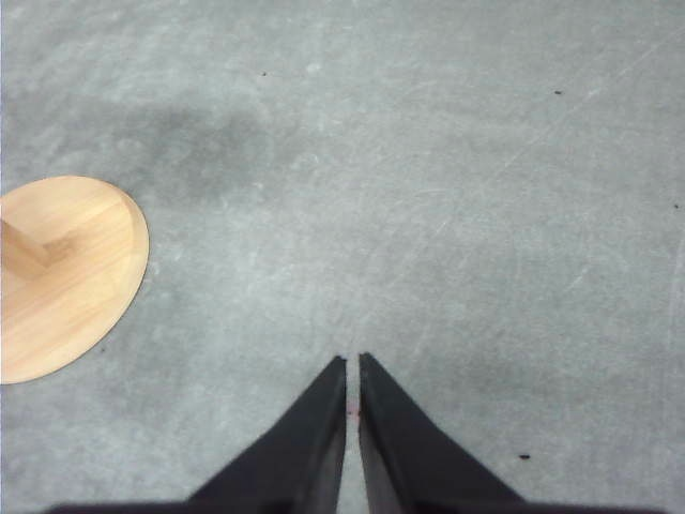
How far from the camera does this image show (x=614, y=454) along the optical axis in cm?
23.7

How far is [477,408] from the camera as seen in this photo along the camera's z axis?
0.839 ft

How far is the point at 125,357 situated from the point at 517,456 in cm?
23.0

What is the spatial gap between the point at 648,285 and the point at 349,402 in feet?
0.757

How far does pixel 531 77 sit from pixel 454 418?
25.2 cm

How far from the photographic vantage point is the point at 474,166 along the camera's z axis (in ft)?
1.076

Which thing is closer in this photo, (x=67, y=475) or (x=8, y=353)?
(x=67, y=475)

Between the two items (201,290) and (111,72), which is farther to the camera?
(111,72)

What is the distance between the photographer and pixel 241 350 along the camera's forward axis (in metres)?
0.289

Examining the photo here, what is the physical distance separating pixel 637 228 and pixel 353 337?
18.2 centimetres

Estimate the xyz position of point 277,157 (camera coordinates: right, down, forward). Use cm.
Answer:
(-5.4, -7.2, 35.5)

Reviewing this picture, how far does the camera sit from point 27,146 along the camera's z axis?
398 mm

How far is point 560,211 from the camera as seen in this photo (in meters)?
0.303

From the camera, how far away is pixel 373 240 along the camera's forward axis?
311 mm

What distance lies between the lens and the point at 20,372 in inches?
11.62

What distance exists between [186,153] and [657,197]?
32.4 cm

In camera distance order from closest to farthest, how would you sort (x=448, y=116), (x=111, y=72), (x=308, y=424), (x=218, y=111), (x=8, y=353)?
(x=308, y=424), (x=8, y=353), (x=448, y=116), (x=218, y=111), (x=111, y=72)

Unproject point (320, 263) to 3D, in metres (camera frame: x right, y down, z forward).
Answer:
(-0.020, 0.005, 0.309)

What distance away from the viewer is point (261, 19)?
0.433 metres

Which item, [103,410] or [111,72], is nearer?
[103,410]

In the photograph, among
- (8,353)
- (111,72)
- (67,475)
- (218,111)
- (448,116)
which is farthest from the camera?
(111,72)

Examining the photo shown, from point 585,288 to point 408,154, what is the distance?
14.4 cm

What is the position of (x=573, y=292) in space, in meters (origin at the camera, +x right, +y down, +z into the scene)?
(0.126, 0.021, 0.278)
